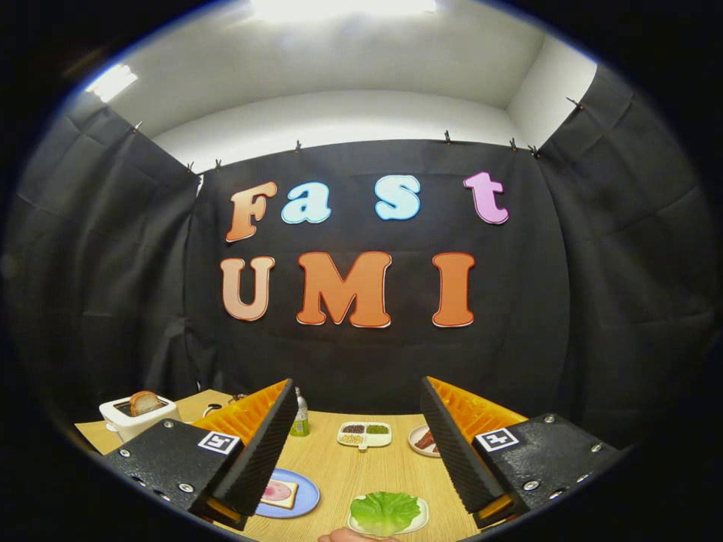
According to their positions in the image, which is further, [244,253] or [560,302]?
[244,253]

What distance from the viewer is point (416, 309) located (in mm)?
902

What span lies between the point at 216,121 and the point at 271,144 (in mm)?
991

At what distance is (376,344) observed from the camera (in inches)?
35.25

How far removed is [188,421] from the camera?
51.2cm

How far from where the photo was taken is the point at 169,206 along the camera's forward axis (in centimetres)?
106.4

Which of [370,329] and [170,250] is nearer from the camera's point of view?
[370,329]

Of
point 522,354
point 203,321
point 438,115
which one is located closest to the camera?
point 522,354

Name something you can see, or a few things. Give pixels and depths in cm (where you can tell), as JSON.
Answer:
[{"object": "small pale tray", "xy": [423, 519]}, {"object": "divided dish", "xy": [364, 433], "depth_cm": 58.4}, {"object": "blue plate", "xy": [305, 497]}, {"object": "white toaster", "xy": [136, 424]}, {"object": "green bottle", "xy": [300, 415]}, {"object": "small plate", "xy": [425, 441], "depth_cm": 49.7}]

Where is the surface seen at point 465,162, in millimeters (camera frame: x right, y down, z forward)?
(506, -609, 1023)

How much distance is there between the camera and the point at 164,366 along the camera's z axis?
0.87 metres

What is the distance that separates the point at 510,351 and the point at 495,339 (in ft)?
0.31

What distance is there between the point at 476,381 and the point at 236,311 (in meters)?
1.10

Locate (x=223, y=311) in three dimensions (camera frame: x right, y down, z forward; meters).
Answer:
(-0.676, 0.219, 1.061)

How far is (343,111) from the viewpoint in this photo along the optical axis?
4.516 feet

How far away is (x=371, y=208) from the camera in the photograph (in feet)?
3.37

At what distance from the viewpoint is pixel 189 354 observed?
1008mm

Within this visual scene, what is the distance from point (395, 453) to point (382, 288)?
66.0cm
